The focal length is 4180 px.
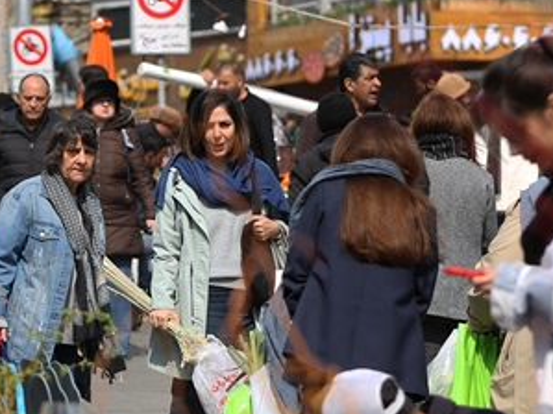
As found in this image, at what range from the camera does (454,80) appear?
64.8 feet

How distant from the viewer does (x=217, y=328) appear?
58.8 ft

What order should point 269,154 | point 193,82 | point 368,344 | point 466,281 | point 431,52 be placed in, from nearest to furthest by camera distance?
1. point 368,344
2. point 466,281
3. point 269,154
4. point 193,82
5. point 431,52

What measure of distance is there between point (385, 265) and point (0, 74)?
47263 mm

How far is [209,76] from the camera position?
3065cm

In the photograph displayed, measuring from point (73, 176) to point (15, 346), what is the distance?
809 mm

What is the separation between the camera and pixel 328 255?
44.7ft

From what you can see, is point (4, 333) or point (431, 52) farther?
point (431, 52)

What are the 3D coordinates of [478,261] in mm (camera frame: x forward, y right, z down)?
(16735, 805, 218)

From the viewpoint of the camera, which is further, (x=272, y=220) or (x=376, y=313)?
(x=272, y=220)

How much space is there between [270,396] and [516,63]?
612 cm

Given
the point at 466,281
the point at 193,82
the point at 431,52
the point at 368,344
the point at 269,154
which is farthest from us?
the point at 431,52

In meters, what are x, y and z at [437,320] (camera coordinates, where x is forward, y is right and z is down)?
(16.46, 0.63, 0.45)

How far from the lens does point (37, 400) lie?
1573 cm

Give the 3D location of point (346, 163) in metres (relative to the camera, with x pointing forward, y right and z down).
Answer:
(13.64, 0.23, -0.14)

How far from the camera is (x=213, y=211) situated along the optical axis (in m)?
17.9

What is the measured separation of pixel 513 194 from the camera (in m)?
26.4

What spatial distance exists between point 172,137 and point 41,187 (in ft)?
55.1

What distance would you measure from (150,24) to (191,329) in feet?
93.6

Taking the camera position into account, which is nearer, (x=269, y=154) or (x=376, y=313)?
(x=376, y=313)

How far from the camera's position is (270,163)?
25.0 m

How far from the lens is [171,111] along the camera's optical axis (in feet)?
114

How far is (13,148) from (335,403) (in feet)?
39.7
